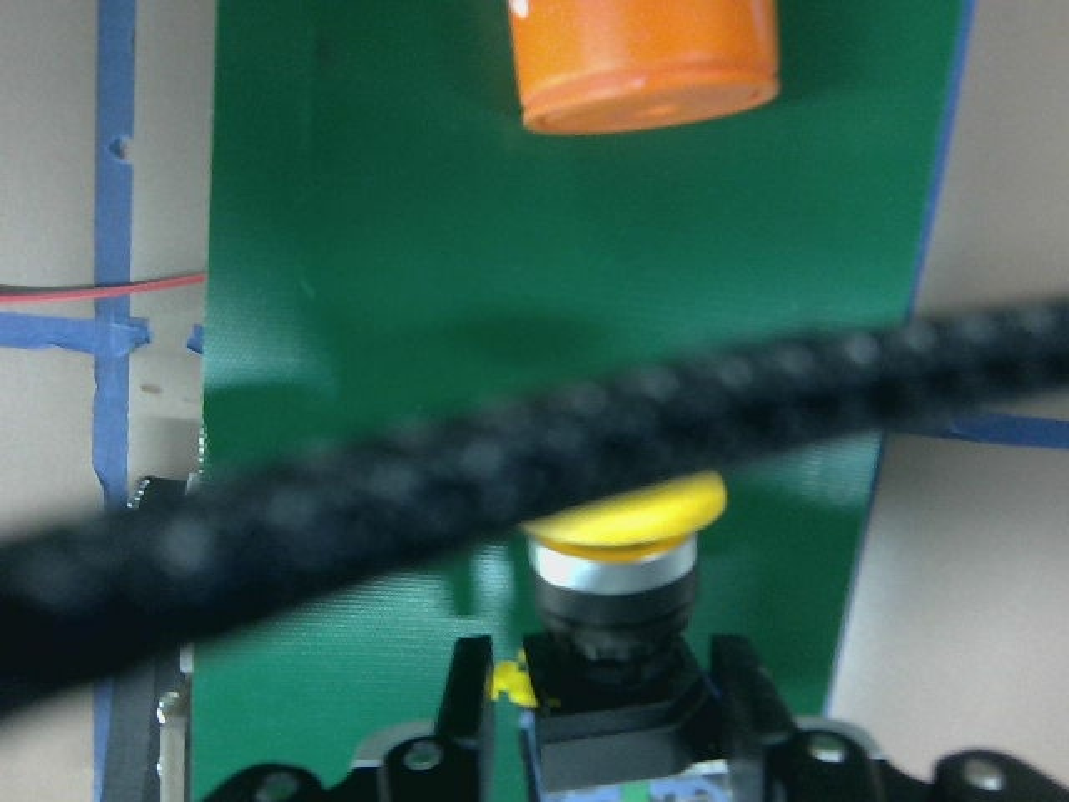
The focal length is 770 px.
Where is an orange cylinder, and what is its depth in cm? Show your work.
Pixel: (603, 65)
Edge pixels: (516, 66), (777, 66)
Size in pixels = 777 - 516 = 261 px
True size ≈ 4.7 cm
Depth = focal length · true size / size in pixels = 770 · 4.7 / 261 = 13.9 cm
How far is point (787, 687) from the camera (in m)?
0.19
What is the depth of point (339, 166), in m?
0.15
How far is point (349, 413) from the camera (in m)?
0.17
